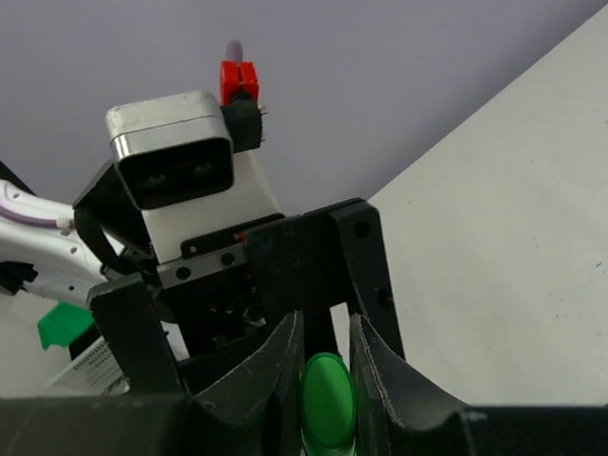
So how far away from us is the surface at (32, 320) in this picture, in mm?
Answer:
1068 millimetres
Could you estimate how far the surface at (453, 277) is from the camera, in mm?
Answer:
517 millimetres
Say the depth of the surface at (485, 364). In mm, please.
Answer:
419 millimetres
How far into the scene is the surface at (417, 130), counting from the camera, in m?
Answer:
0.737 metres
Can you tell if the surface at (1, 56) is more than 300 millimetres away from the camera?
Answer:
yes
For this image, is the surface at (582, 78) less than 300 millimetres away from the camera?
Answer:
no
